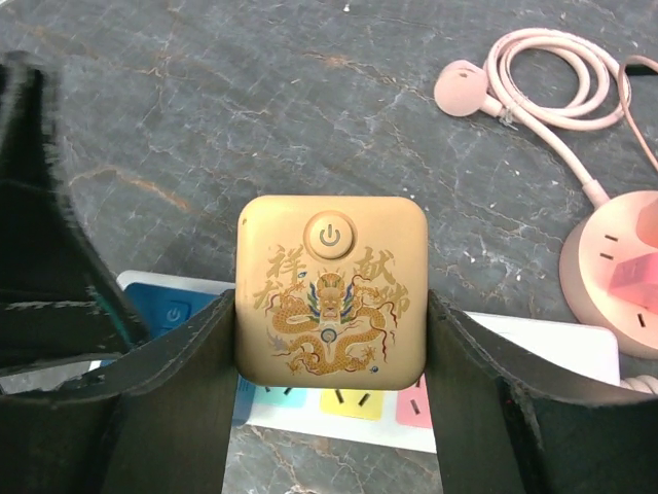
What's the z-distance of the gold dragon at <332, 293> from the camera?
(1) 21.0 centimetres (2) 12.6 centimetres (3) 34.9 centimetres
2

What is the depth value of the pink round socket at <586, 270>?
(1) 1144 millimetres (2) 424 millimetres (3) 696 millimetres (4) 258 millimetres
4

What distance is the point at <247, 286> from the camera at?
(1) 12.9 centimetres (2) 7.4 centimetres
1

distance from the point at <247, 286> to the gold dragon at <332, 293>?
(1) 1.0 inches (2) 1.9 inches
1

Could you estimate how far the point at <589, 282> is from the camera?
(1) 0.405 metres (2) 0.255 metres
2

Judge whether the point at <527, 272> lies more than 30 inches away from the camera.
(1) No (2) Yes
1

